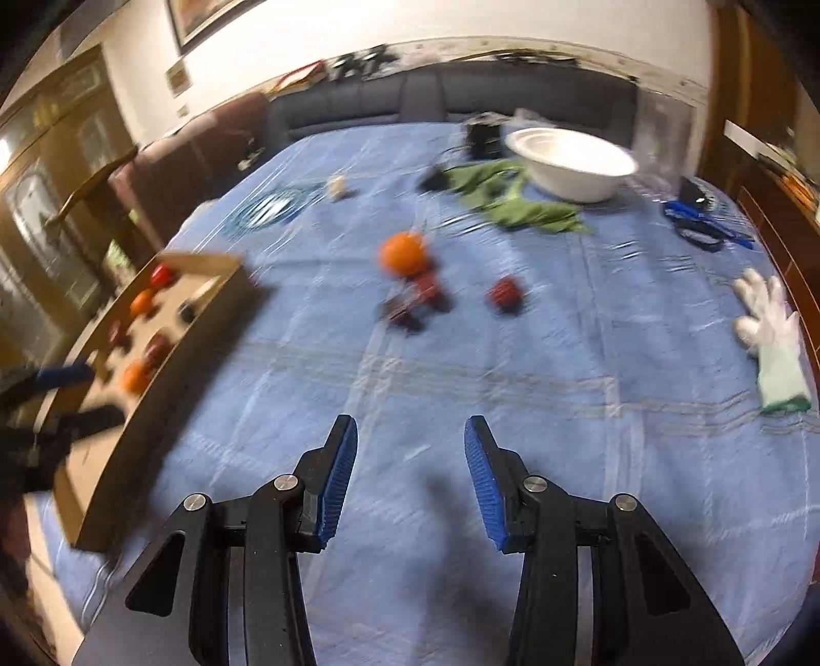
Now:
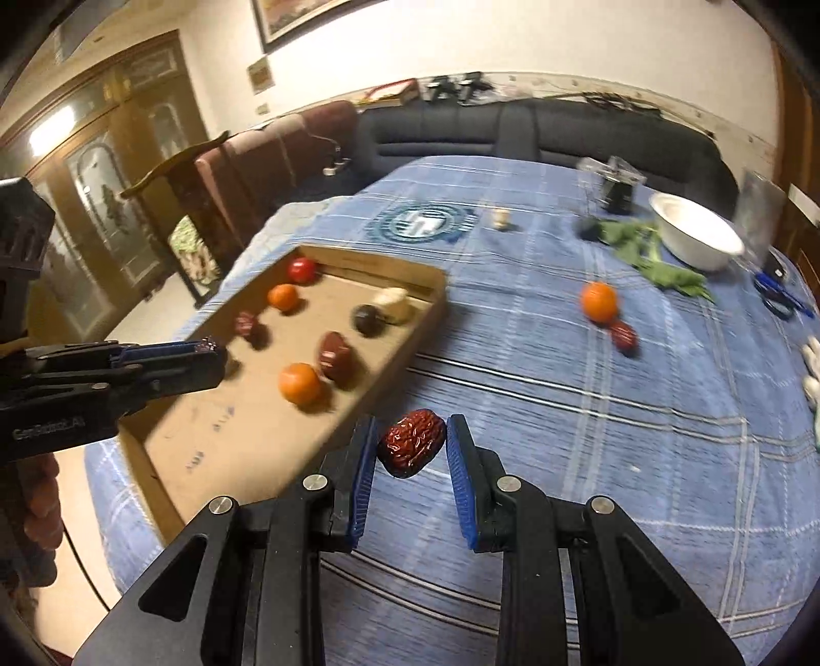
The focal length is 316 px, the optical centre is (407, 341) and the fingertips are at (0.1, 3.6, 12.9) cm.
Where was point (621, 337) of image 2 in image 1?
[425, 291]
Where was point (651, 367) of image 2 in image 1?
[464, 322]
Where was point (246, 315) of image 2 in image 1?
[118, 325]
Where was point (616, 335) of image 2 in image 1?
[421, 289]
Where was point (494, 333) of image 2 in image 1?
[290, 307]
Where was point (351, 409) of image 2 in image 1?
[142, 399]
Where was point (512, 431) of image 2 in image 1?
[276, 412]
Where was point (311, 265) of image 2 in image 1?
[167, 270]
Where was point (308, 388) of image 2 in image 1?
[135, 383]
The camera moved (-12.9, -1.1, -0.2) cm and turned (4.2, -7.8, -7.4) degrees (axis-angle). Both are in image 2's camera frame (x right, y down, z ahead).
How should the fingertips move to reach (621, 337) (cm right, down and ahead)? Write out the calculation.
Same point in image 1: (425, 291)
Lens distortion: too large to triangulate
Estimated depth ~ 20.9 cm
Right of the camera ~ 17.1 cm
Down from the camera ~ -0.3 cm
Offset = (right, down, depth) - fingertips = (17.1, -0.3, 20.9) - (0.1, 3.6, 12.9) = (17.0, -3.9, 8.0) cm
Between the fingers? no
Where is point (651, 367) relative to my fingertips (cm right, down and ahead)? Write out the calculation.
Same point in image 1: (464, 322)
Lens distortion: too large to triangulate
Estimated depth ~ 19.8 cm
Right of the camera ~ 19.7 cm
Down from the camera ~ 2.1 cm
Offset = (right, down, depth) - fingertips = (19.7, 2.1, 19.8) - (0.1, 3.6, 12.9) = (19.6, -1.5, 6.9) cm
Between the fingers? no
